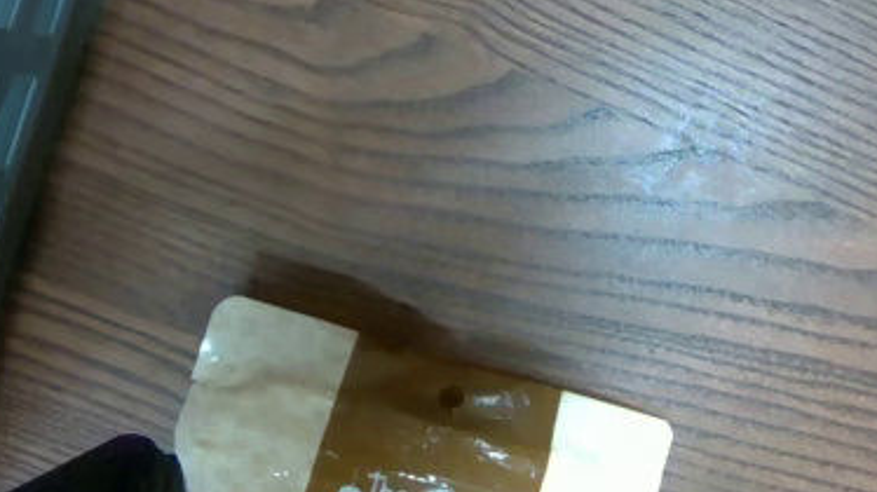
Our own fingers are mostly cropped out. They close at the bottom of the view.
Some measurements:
finger alignment to the Pantree pouch at (423, 490) (centimeters; positive means left and down) = +3.2, +10.3
depth to the Pantree pouch at (423, 490) (centimeters) = 22.8
